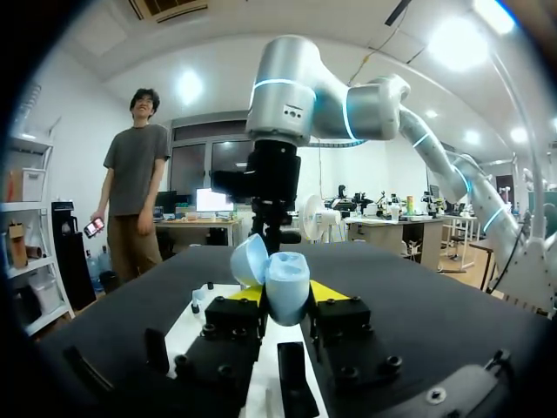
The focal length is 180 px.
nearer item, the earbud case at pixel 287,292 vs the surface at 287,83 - The earbud case at pixel 287,292.
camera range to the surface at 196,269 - 0.391 metres.
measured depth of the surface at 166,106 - 2.083 metres.
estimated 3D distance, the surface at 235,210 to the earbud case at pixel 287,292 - 2.395 metres.
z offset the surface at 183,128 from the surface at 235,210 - 0.378 metres.
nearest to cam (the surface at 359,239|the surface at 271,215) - The surface at 271,215.
